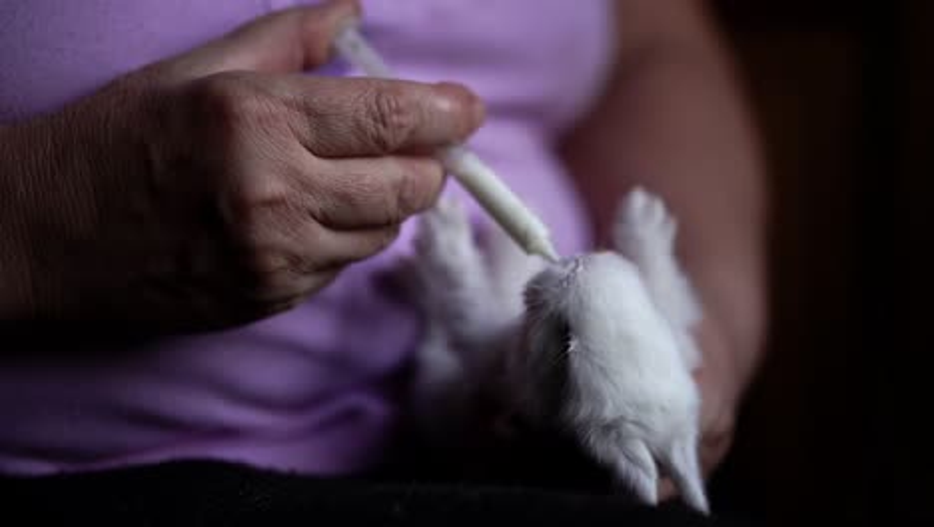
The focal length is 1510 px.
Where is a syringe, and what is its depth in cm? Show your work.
Location: (462, 162)
Edges: (340, 32), (555, 260)
Apparent size = sqrt((555 - 340)^2 + (260 - 32)^2) = 313 px
True size ≈ 10.5 cm
Depth = focal length * true size / apparent size = 1510 * 10.5 / 313 = 50.7 cm
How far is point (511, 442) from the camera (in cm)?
54.7
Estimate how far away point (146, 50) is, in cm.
49.3
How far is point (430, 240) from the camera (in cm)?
56.8
